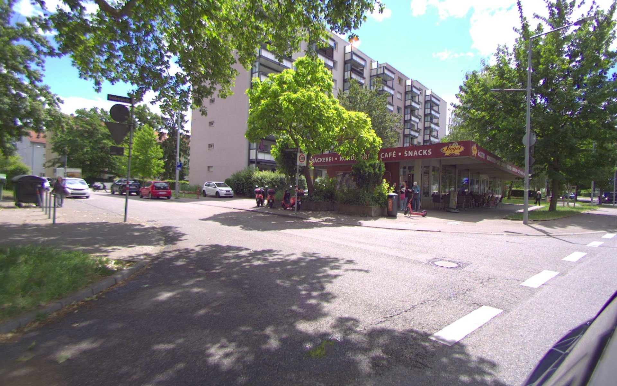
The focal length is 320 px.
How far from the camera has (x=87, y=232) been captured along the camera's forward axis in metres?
8.82

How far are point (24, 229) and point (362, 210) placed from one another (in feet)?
40.2

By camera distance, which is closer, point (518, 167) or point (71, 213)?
point (71, 213)

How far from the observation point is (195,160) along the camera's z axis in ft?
139

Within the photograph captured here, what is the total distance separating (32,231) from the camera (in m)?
8.35

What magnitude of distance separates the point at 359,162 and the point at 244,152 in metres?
19.4

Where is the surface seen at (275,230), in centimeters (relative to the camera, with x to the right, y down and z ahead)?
(-95, 130, 1037)

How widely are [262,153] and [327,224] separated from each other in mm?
24317

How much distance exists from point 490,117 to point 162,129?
2787 inches

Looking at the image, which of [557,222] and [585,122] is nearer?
[557,222]

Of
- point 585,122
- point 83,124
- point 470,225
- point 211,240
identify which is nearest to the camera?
point 211,240

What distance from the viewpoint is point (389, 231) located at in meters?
10.8

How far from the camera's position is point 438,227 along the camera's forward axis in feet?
39.0

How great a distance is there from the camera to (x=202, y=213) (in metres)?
15.0

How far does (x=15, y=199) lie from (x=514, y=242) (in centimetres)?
2015

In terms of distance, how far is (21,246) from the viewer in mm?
6315

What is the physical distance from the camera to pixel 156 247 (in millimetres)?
7576

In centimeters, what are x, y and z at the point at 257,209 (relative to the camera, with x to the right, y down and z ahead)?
(-257, 104, 1740)

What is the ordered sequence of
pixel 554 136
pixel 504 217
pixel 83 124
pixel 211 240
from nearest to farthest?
pixel 211 240
pixel 504 217
pixel 554 136
pixel 83 124

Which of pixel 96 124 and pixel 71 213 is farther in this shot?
pixel 96 124

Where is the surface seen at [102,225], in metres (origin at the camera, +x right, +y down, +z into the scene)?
(-6.40, 1.11, 10.09)

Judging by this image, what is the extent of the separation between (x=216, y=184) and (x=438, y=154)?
2230cm

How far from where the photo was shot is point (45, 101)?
21.4m
